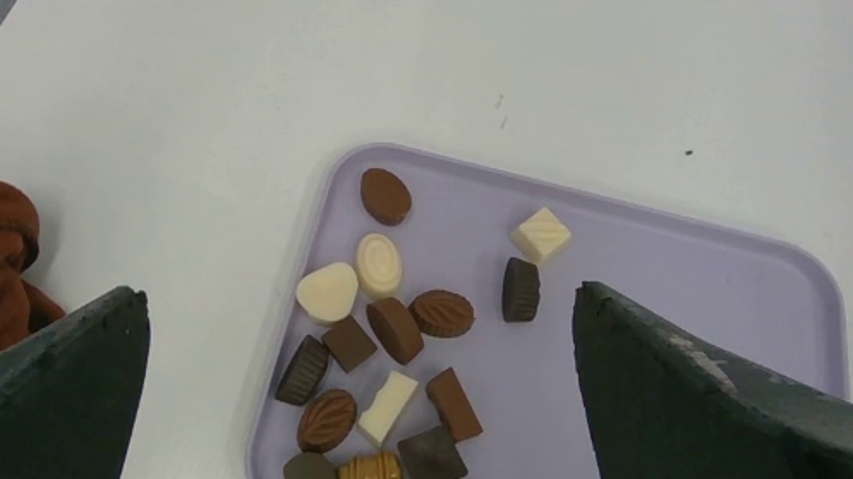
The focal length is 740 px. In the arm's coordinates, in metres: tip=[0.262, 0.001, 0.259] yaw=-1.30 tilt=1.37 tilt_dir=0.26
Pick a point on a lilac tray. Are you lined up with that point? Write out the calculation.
Lilac tray: at (694, 308)
Spot straight below the gripper: (329, 476)
Offset right in the picture ~ 0.208 m
Offset up in the picture ~ 0.095 m
Picture right, in the arm's axes = (cos(yaw), sin(yaw)) = (cos(-1.30), sin(-1.30)) = (0.267, -0.964)
Picture up, in the arm's axes = (-sin(yaw), cos(yaw)) = (0.964, 0.267)
Move = offset right * picture right + offset up * picture up = 0.208 * (0.267, -0.964) + 0.095 * (0.964, 0.267) = (0.147, -0.175) m
New position = tip + move = (0.262, 0.001) + (0.147, -0.175) = (0.409, -0.174) m
Distance to move = sqrt(0.147**2 + (-0.175)**2) = 0.229 m
Lined up (within 0.02 m)? 0.229 >= 0.02, so no
